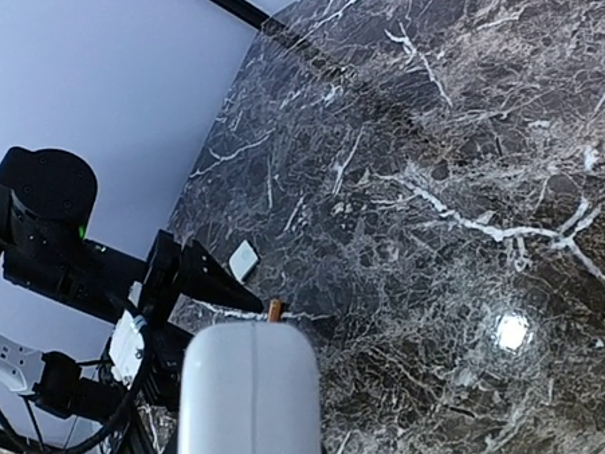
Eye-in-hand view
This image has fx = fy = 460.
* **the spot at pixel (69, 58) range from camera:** 29 inches.
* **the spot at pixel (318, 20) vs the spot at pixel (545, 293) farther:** The spot at pixel (318, 20).
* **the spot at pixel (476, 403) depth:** 9 inches.
